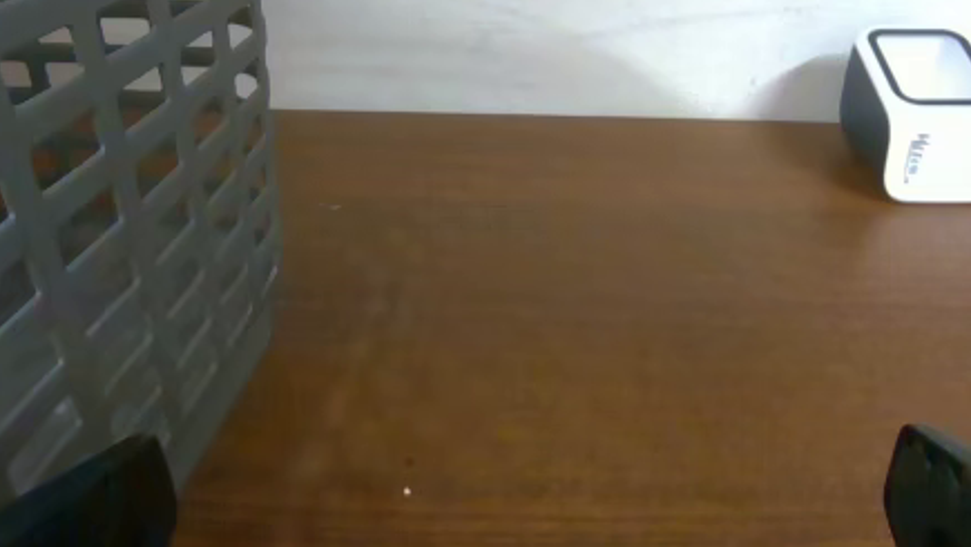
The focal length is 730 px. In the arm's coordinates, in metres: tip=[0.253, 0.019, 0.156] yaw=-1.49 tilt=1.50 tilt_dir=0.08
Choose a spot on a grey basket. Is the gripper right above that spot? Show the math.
Grey basket: at (50, 237)
Spot straight below the gripper: below the image
Offset right in the image ~ -0.121 m
Offset up in the image ~ 0.087 m
Image right, in the arm's axes = (cos(yaw), sin(yaw)) = (cos(-1.49), sin(-1.49)) = (0.081, -0.997)
Image up, in the arm's axes = (-sin(yaw), cos(yaw)) = (0.997, 0.081)
Move = offset right * image right + offset up * image up = -0.121 * (0.081, -0.997) + 0.087 * (0.997, 0.081) = (0.077, 0.128) m
Goal = tip + move = (0.253, 0.019) + (0.077, 0.128) = (0.330, 0.147) m
Distance to move = sqrt(0.077**2 + 0.128**2) = 0.149 m
Lined up (within 0.02 m)? 0.149 >= 0.02, so no
